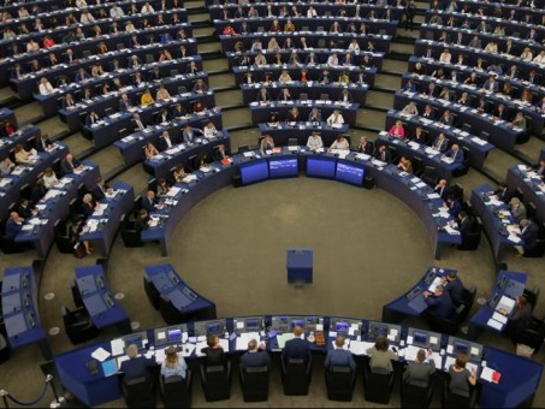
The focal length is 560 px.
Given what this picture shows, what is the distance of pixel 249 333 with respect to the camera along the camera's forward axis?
12518mm

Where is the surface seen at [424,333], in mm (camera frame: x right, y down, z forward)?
(3331, 2842, 12156)

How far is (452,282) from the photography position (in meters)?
13.4

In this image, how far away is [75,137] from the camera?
851 inches

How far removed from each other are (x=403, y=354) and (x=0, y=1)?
81.8 feet

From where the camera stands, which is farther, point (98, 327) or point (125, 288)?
point (125, 288)

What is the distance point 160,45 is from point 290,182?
33.1 feet

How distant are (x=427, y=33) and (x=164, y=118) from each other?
13.3m

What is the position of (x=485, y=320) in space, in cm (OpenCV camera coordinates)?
(490, 267, 1265)

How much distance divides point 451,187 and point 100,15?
1894cm

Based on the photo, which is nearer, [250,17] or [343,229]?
[343,229]

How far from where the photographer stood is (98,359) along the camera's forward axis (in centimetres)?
1185

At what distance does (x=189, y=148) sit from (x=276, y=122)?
147 inches

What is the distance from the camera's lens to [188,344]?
12.4 meters

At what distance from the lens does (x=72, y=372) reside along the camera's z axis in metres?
11.5

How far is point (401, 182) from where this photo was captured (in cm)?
1848

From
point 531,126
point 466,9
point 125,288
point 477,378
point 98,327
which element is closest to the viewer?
point 477,378

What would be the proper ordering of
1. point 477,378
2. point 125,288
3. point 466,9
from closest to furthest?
point 477,378 → point 125,288 → point 466,9

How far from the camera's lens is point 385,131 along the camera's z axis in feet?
68.8

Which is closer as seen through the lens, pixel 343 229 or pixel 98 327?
pixel 98 327

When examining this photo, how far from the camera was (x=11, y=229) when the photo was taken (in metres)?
15.8

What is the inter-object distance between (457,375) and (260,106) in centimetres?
1441

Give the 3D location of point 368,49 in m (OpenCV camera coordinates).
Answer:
(4.46, -7.16, 25.77)
